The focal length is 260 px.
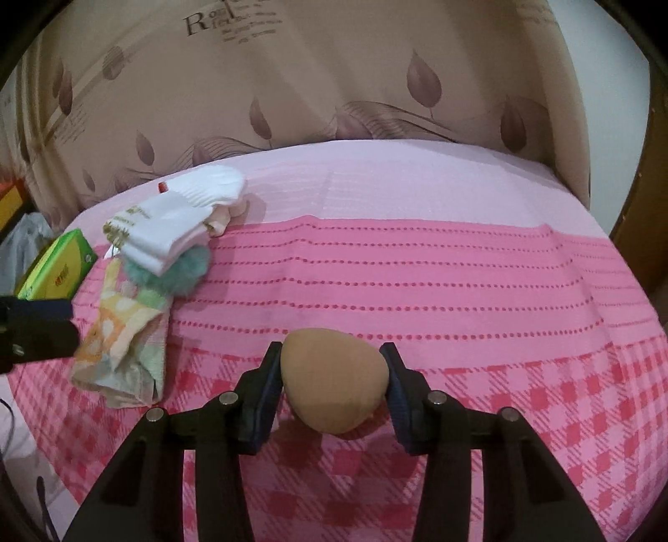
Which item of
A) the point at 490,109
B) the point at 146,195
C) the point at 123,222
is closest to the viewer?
the point at 123,222

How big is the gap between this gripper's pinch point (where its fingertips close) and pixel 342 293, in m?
0.046

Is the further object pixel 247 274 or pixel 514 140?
pixel 514 140

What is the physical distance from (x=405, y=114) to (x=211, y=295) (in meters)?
0.357

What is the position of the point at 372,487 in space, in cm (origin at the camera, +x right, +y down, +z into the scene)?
(1.7, 9.1, 8.6)

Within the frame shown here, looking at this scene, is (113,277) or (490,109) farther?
(490,109)

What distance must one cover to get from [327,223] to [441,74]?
11.80 inches

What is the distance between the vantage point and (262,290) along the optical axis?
17.3 centimetres

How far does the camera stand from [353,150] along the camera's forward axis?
32.3 centimetres

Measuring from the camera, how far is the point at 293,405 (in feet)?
0.301

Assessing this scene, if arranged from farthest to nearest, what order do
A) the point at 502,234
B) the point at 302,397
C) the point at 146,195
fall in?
the point at 146,195 → the point at 502,234 → the point at 302,397

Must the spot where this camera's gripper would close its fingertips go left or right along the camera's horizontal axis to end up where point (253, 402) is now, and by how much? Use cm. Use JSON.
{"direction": "left", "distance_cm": 2.7}

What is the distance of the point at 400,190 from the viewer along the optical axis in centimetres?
24.2

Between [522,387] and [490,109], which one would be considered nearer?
[522,387]

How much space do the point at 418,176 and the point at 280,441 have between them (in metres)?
0.275

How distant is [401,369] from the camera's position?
0.302 feet

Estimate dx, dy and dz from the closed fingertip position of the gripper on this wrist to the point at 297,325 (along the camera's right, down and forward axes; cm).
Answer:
(-2.3, -1.1, 2.1)

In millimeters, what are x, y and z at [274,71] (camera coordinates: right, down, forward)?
(-84, -303, 269)

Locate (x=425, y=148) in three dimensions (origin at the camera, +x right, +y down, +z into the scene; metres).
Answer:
(0.131, -0.191, 0.314)

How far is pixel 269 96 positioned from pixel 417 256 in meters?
0.326

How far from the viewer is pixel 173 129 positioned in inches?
13.53

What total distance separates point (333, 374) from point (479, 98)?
41.8cm

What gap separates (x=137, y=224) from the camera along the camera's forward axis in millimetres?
129

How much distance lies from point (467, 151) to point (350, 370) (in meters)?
0.367

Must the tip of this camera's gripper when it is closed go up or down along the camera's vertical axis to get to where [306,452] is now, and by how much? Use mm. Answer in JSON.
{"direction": "down", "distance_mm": 43}

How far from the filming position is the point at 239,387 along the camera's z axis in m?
0.081

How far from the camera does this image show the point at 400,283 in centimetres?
16.4
